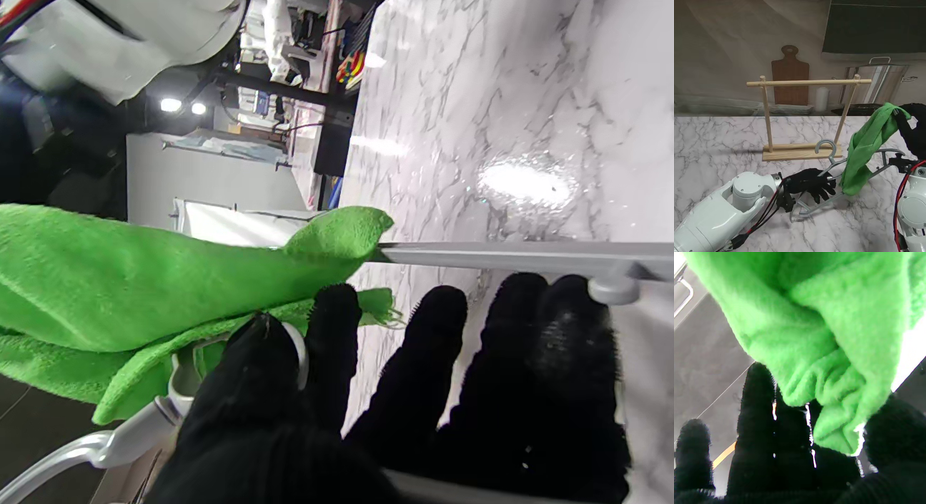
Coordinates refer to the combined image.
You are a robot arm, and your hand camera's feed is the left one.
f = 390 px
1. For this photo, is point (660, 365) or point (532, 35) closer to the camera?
point (660, 365)
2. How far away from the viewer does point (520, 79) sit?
approx. 10in
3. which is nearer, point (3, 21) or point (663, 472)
point (663, 472)
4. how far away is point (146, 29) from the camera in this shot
approx. 9in
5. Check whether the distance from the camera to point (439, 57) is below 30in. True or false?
true
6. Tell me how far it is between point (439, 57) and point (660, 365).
approx. 14in
